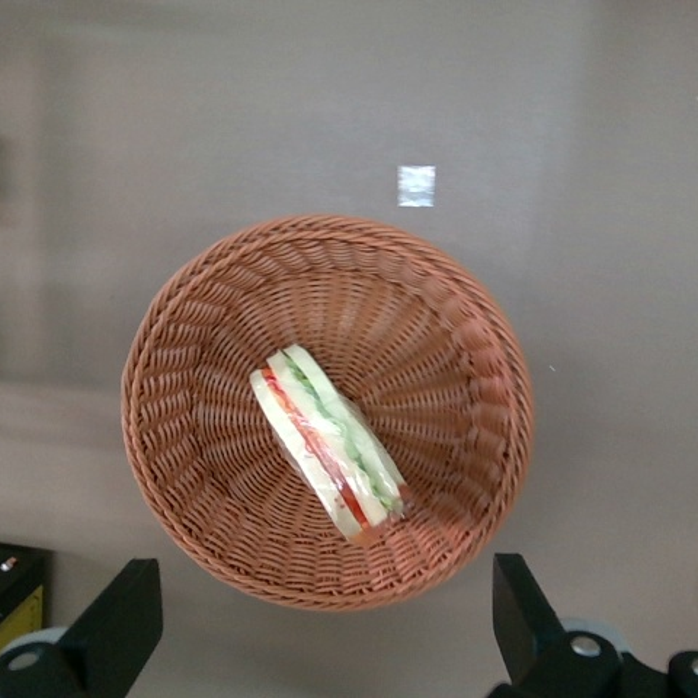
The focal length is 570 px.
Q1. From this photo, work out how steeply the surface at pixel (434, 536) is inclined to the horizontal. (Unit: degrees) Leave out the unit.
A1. 57

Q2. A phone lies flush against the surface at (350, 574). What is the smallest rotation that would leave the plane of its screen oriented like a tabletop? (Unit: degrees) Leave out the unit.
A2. 59

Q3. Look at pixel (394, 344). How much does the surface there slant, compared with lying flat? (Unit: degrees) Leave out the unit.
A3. 4

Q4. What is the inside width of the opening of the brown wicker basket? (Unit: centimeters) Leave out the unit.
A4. 27.4

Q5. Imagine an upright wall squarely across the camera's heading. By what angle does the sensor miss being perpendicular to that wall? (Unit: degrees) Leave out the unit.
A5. 10

